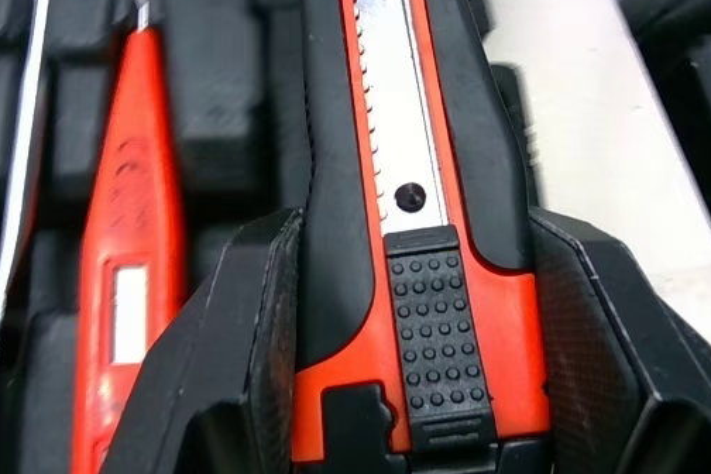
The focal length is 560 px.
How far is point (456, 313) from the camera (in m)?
0.081
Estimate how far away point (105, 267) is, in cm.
10.0
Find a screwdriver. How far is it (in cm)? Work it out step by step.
Pixel: (133, 247)
Edges: (82, 250), (184, 255)
Size in pixels = sqrt((184 - 82)^2 + (255 - 250)^2) = 102 px
True size ≈ 1.8 cm
Depth = focal length * true size / size in pixels = 560 * 1.8 / 102 = 9.9 cm
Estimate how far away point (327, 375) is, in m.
0.078
